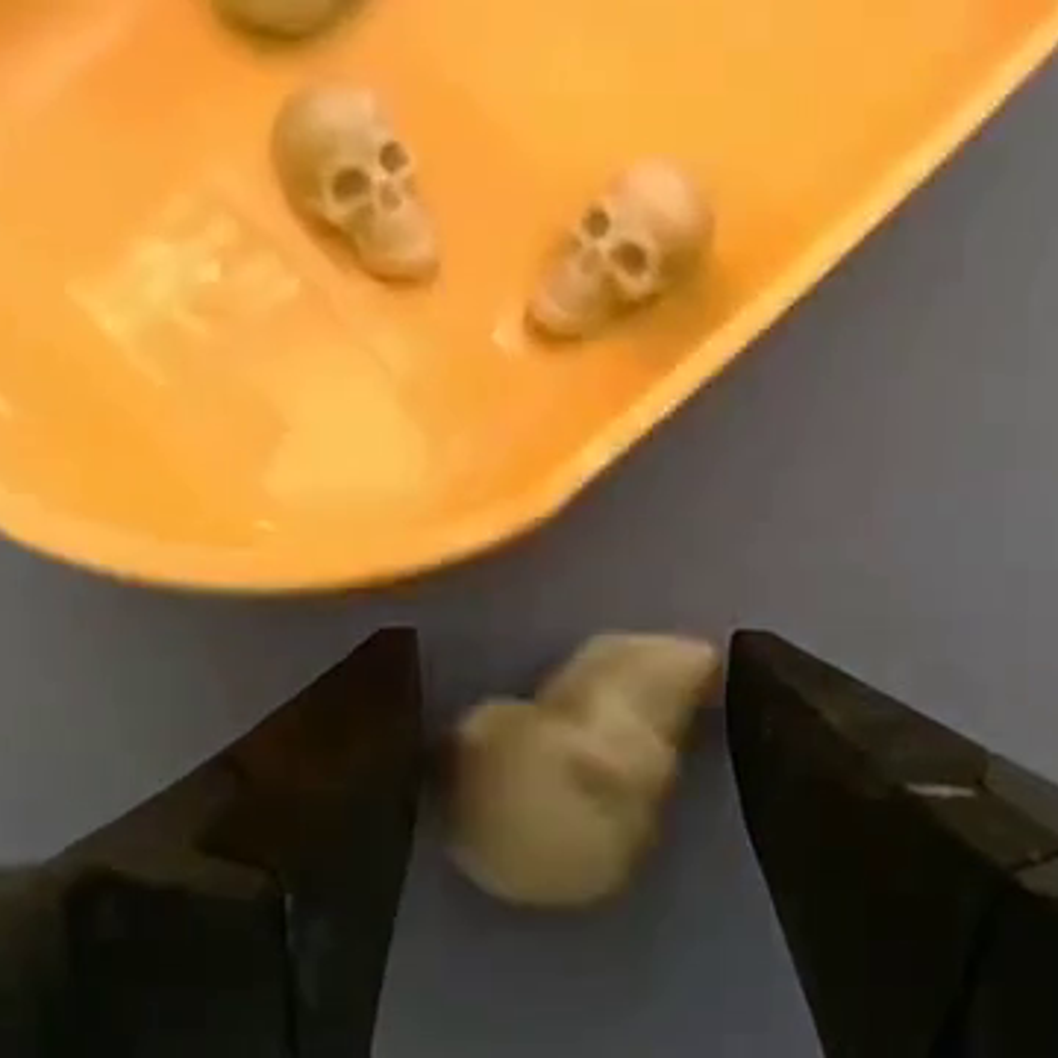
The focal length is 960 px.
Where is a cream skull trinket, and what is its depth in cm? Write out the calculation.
Pixel: (571, 756)
Edges: (511, 903), (608, 635)
Apparent span = √((608 - 511)² + (903 - 635)²) = 285 px
Real span ≈ 3.0 cm
Distance from the camera = focal length · real span / apparent span = 960 · 3.0 / 285 = 10.1 cm
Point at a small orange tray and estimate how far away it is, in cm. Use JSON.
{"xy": [310, 351], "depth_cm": 11.4}
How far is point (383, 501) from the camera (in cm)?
10.9
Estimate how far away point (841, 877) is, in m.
0.081
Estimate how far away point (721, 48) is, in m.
0.127
